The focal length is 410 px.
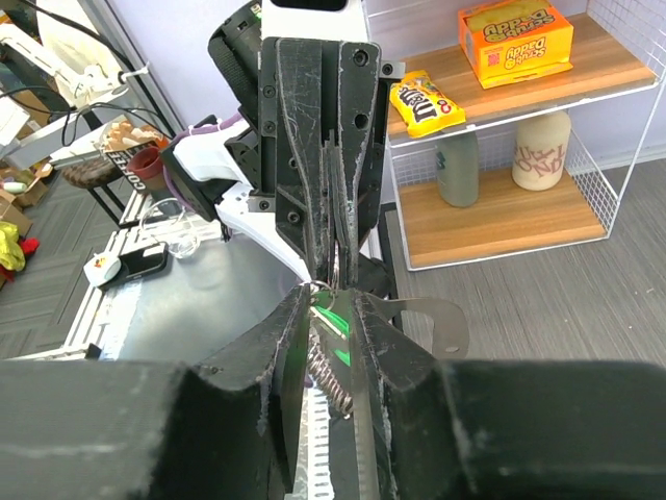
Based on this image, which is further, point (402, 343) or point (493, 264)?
point (493, 264)

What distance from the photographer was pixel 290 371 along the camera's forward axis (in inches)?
3.58

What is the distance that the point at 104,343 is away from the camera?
27.77 inches

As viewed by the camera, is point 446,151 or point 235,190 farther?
point 446,151

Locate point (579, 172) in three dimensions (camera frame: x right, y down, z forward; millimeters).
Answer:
(395, -125, 652)

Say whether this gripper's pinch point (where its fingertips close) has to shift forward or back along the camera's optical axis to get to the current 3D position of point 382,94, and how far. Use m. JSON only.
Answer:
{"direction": "forward", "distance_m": 0.076}

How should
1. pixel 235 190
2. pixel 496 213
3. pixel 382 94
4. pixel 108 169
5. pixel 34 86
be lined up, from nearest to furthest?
1. pixel 382 94
2. pixel 235 190
3. pixel 496 213
4. pixel 34 86
5. pixel 108 169

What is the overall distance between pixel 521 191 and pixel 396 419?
71.3cm

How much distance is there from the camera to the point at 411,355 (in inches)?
3.39

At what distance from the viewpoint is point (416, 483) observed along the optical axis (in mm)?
49

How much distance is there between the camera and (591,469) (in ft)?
0.097

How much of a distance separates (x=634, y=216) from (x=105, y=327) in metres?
0.896

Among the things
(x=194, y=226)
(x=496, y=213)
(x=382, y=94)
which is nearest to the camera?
(x=382, y=94)

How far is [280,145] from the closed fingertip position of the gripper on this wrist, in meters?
0.102

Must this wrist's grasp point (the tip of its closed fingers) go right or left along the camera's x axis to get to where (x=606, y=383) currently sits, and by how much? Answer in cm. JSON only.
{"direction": "right", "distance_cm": 2.6}

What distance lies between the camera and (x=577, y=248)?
0.601m

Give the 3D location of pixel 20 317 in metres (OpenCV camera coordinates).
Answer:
(-1.564, 0.336, 2.005)

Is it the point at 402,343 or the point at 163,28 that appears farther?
the point at 163,28

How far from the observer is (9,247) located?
2189 millimetres

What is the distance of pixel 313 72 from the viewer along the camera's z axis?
0.196m

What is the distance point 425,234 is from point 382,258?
8.1cm

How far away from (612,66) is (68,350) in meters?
0.882

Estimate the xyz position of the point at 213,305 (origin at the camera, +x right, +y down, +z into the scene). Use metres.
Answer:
(-0.208, 0.097, 0.703)

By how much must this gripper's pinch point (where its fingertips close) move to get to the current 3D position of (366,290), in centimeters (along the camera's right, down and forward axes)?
(4.2, 3.1, 34.4)

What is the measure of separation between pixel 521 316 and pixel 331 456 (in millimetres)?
313

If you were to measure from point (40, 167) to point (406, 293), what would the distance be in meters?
3.242

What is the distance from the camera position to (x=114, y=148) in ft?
2.895
